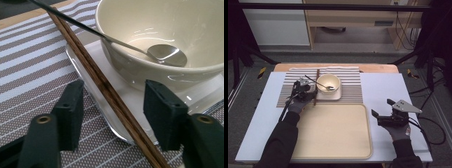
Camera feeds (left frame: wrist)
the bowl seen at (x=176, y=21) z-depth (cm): 18
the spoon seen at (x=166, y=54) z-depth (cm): 18
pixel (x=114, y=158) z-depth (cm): 13
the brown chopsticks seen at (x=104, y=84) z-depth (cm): 14
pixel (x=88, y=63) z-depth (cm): 16
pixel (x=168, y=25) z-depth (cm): 18
